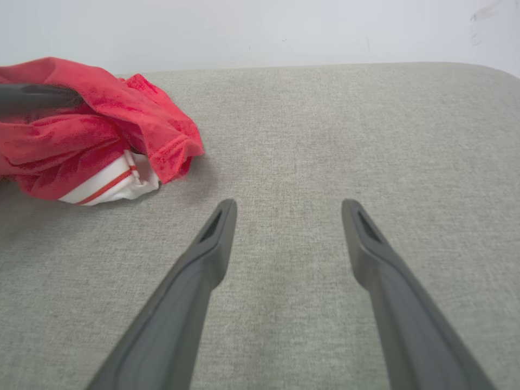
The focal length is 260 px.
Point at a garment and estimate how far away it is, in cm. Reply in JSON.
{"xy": [88, 155], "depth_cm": 16.8}
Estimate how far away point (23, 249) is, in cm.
17.1
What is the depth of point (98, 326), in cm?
14.0
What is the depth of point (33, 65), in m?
0.15
